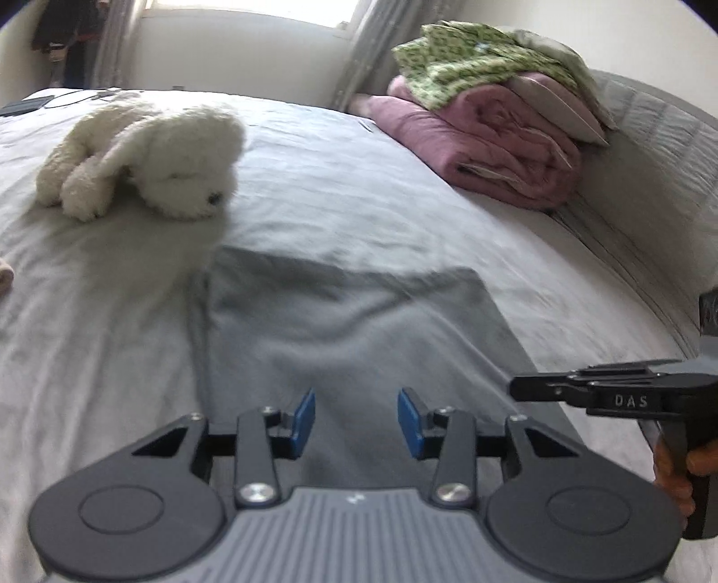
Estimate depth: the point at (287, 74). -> Estimated at 168.9 cm.
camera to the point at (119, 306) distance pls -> 19.9 cm.
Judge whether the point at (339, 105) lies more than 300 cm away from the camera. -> no
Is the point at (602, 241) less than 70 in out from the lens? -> yes
